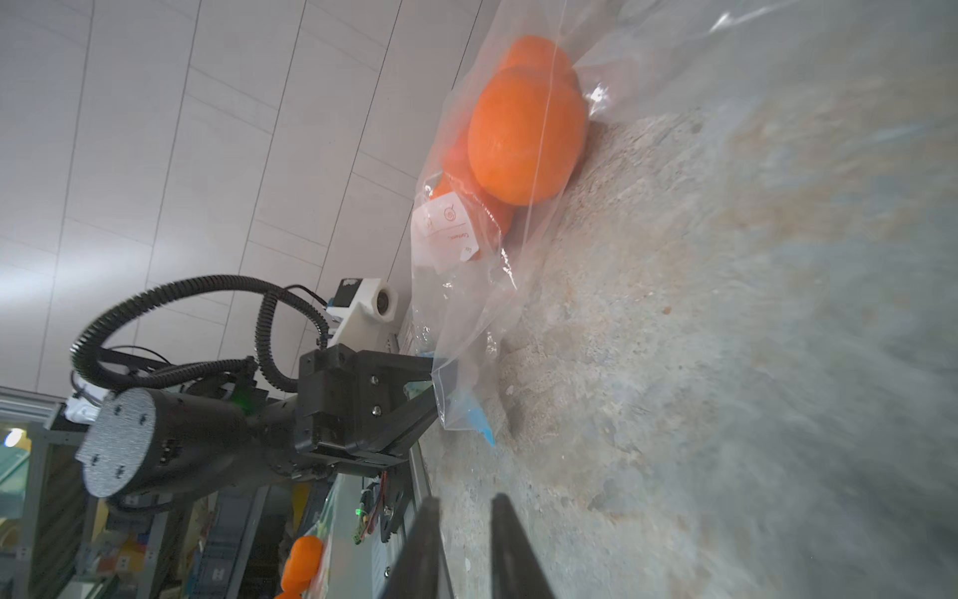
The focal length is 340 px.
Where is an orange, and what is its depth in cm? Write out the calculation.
Position in the image: (524, 142)
Edge pixels: (471, 119), (579, 155)
Apparent size = sqrt((579 - 471)^2 + (155 - 119)^2) = 114 px
Physical size: about 7.5 cm
Distance from the camera = focal length * physical size / apparent size = 340 * 7.5 / 114 = 22.4 cm
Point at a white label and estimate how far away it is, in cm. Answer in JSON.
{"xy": [444, 229], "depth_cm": 26.0}
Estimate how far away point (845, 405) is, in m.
0.090
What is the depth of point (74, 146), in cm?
51.2
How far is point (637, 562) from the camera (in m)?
0.126
